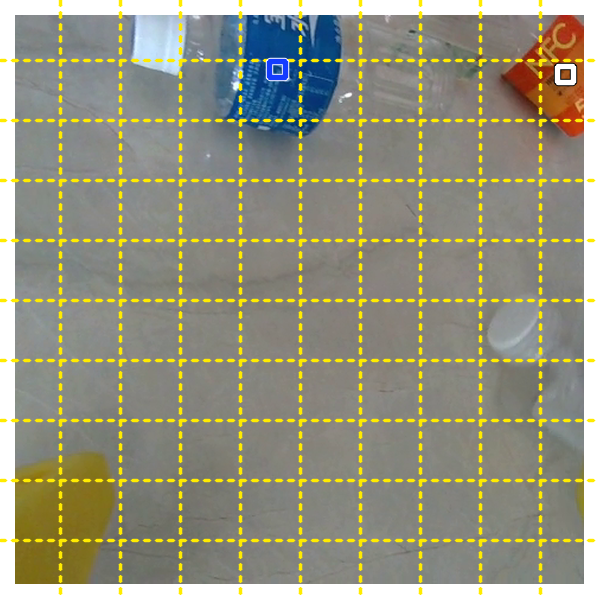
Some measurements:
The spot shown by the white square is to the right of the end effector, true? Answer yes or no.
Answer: yes
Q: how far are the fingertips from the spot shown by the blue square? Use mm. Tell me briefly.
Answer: approx 180 mm
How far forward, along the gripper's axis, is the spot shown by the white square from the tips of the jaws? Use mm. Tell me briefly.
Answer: The spot shown by the white square: 305 mm.
